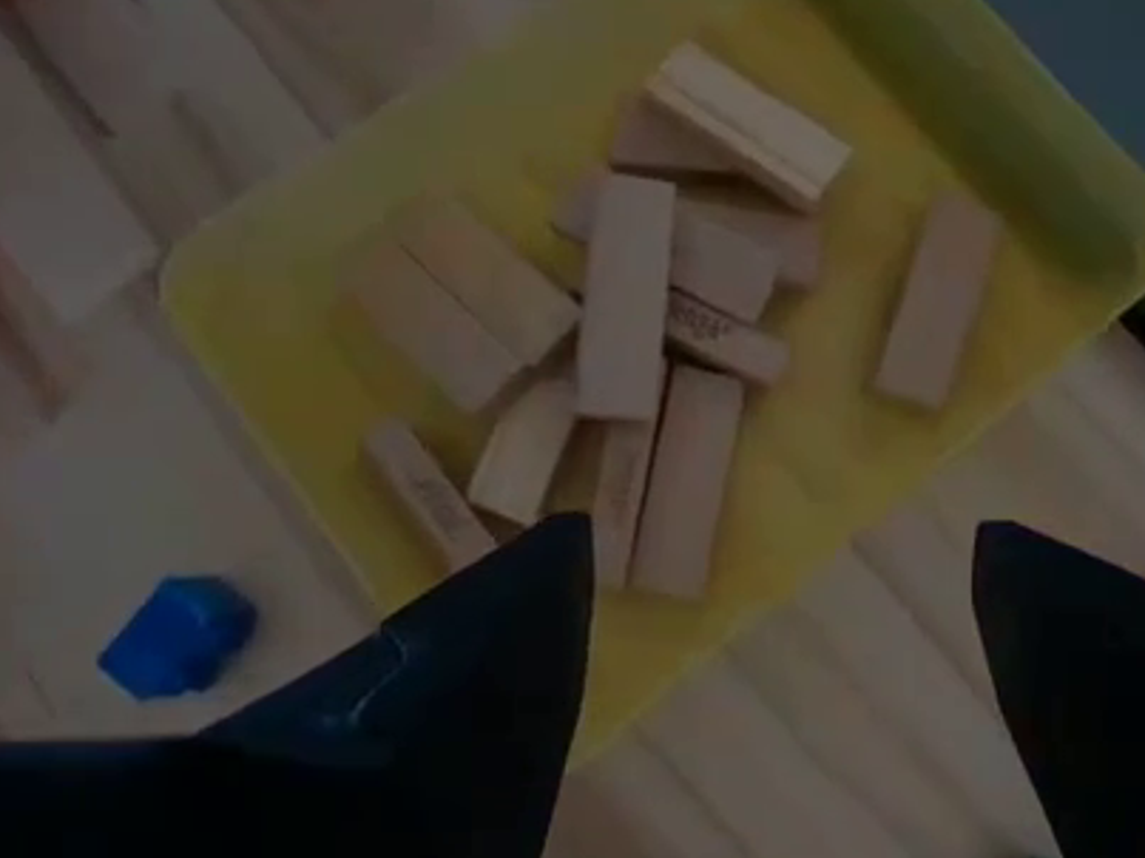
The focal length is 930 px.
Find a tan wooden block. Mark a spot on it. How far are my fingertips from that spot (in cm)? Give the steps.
Where the fingertips would meet: pixel (795, 549), depth ≈ 10.9 cm
Tan wooden block: pixel (532, 433), depth ≈ 30.5 cm
Ahead = object depth - fingertip depth = 30.5 - 10.9 = 19.6 cm
Right of the fingertips ≈ -6.8 cm
Down from the fingertips ≈ -0.5 cm
Straight-line distance = √(ahead² + right² + down²) = √(19.6² + (-6.8)² + (-0.5)²) = 20.8 cm
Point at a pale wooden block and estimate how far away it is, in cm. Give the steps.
Location: (632, 217)
Edge pixels: (614, 419), (635, 179)
Size in the image = √((635 - 614)² + (419 - 179)²) = 241 px
Real size ≈ 7.8 cm
Distance = focal length × real size / size in the image = 930 × 7.8 / 241 = 30.1 cm
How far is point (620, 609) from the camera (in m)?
0.309
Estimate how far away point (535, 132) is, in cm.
34.1
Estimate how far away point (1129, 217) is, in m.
0.293
